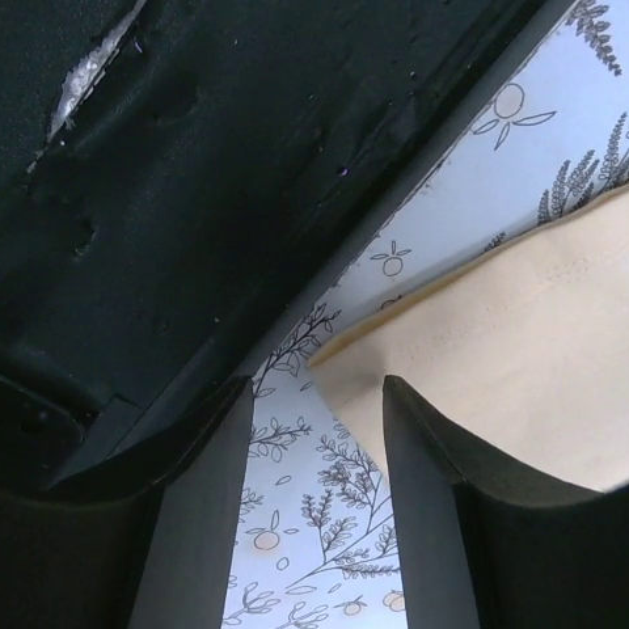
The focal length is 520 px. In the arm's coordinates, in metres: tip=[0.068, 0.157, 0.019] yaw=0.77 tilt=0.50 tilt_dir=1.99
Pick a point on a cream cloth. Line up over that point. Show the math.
Cream cloth: at (581, 346)
Spot straight below the gripper: (312, 373)
Gap right in the image ≈ 0.090 m
Gap up in the image ≈ 0.001 m
Image right, in the arm's axes = (cos(yaw), sin(yaw)) = (cos(0.77), sin(0.77)) = (0.718, 0.696)
Image up, in the arm's axes = (-sin(yaw), cos(yaw)) = (-0.696, 0.718)
Move = gap right · image right + gap up · image up = 0.090 · (0.718, 0.696) + 0.001 · (-0.696, 0.718) = (0.064, 0.063) m
Goal = tip + move = (0.068, 0.157) + (0.064, 0.063) = (0.132, 0.220) m
Distance to move = √(0.064² + 0.063²) = 0.090 m
Already lined up (within 0.02 m)? 0.090 ≥ 0.02, so no
